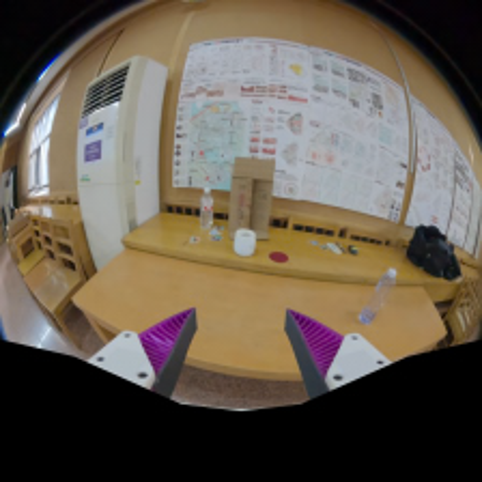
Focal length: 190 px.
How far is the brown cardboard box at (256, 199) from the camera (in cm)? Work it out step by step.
Real span ≈ 22.2 cm
Endpoints: (230, 197), (271, 201)
Apparent span = √((271 − 230)² + (201 − 197)²) = 41 px
Distance from the camera = focal length × real span ÷ apparent span = 190 × 22.2 ÷ 41 = 102.9 cm
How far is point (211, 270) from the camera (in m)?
0.798
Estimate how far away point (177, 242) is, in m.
0.888
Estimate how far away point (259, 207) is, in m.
1.028
